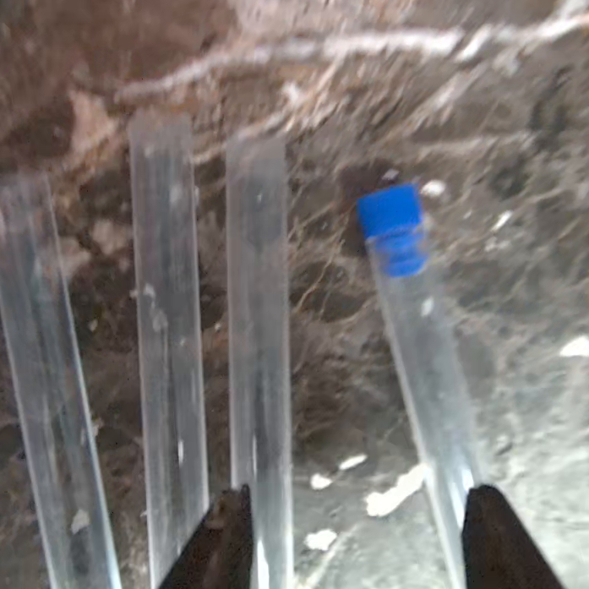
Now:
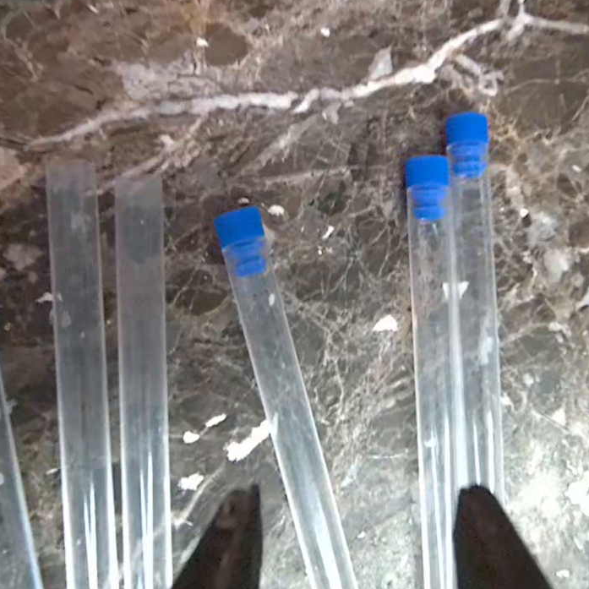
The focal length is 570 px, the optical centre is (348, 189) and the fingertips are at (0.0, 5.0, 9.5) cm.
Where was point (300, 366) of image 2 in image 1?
[465, 397]
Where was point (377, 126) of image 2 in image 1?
[569, 79]
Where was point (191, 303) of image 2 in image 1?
[321, 307]
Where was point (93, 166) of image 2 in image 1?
[195, 123]
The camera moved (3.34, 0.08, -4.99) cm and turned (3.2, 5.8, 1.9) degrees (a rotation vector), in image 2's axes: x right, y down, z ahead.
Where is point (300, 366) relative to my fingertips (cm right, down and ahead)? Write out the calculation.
Same point in image 1: (465, 397)
Lens distortion: small
Corrected for the turn = (465, 397) rotated by (-3.2, -5.8, -1.9) degrees = (415, 427)
Shift in x = 415 − 300 = 115 px
Pixels from centre = 415 − 348 = 67 px
Depth = (focal length × move right − pixels from centre × move ahead) ÷ shift = (570 × 3.34 − 67 × (-4.99)) ÷ 115 = (1903.8 − (-334.33)) ÷ 115 = 2238.13 ÷ 115 = 19.5 cm
Right of the camera ≈ -1.7 cm
Down from the camera ≈ 5.6 cm
From the fingertips = (right, down, depth) − fingertips = (-1.7, 5.6, 19.5) − (0.0, 5.0, 9.5) = (-1.7, 0.6, 10.0) cm
Between the fingers? no
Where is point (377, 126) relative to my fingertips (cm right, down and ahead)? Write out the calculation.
Same point in image 1: (569, 79)
Lens distortion: small
Corrected for the turn = (569, 79) rotated by (-3.2, -5.8, -1.9) degrees = (500, 109)
Shift in x = 500 − 377 = 123 px
Pixels from centre = 500 − 348 = 152 px
Depth = (focal length × move right − pixels from centre × move ahead) ÷ shift = (570 × 3.34 − 152 × (-4.99)) ÷ 123 = (1903.8 − (-758.48)) ÷ 123 = 2662.28 ÷ 123 = 21.6 cm
Right of the camera ≈ 1.1 cm
Down from the camera ≈ -2.2 cm
From the fingertips = (right, down, depth) − fingertips = (1.1, -2.2, 21.6) − (0.0, 5.0, 9.5) = (1.1, -7.2, 12.1) cm
Between the fingers? no
